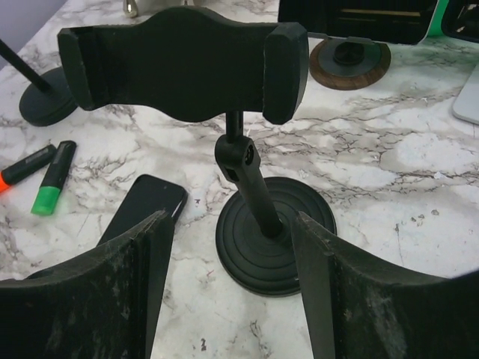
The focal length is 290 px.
Say someone nudges the white stand located at 466,105 straight toward the middle of the picture. Would it slide left or right?
A) left B) right
A
If the black phone located at 150,194 were moved farther out on its current side of the gripper, which way would it go in the image, right or left?
A) left B) right
A
